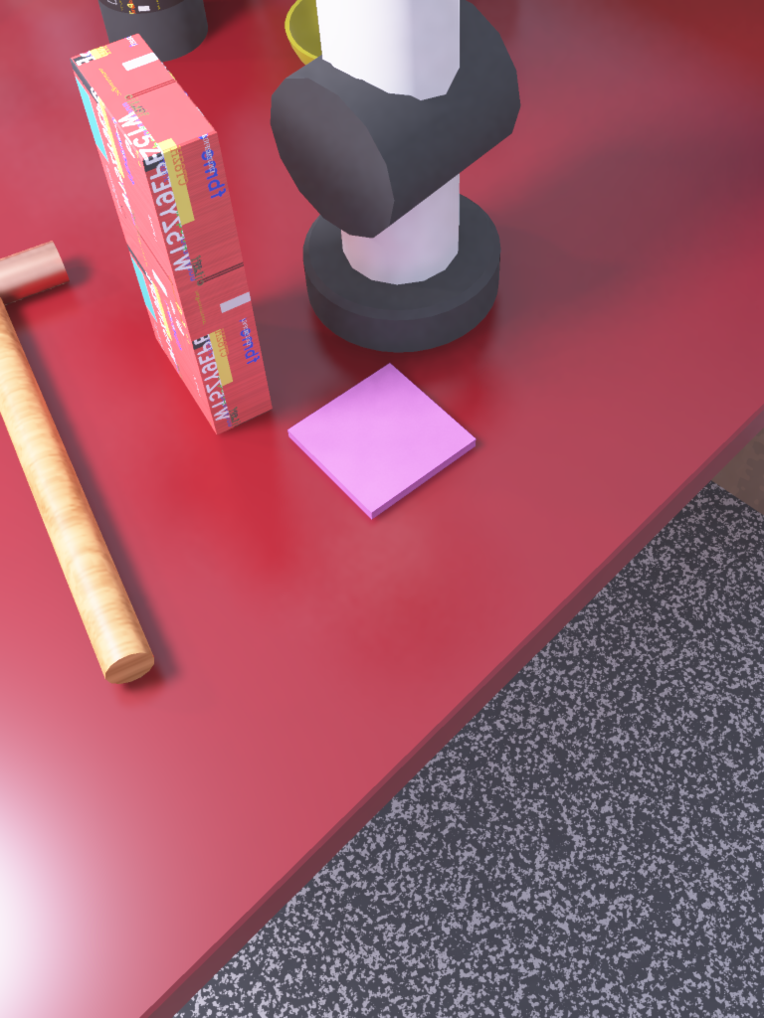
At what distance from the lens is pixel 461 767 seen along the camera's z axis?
4.099 feet

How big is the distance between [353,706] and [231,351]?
19.8 cm

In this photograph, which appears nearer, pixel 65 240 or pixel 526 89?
pixel 65 240

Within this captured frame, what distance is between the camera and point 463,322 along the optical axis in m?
0.663

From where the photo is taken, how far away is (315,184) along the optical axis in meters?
0.607

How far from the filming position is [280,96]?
22.74 inches

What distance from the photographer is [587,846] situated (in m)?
1.194

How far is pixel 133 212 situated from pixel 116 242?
187 millimetres

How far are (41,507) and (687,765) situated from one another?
2.851 feet

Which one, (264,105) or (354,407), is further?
(264,105)

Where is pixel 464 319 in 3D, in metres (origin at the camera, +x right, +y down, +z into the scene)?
(0.048, -0.111, 0.662)

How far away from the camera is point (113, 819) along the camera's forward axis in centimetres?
52.0

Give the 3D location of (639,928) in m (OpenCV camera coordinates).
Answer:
(0.260, 0.424, 1.146)

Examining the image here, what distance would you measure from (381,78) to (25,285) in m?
0.276

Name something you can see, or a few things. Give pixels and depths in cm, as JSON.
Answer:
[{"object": "tile", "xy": [381, 439], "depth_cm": 62.8}]

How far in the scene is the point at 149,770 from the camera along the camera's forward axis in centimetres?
53.3

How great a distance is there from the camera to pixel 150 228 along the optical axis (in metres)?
0.538

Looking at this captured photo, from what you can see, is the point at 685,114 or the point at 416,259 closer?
the point at 416,259
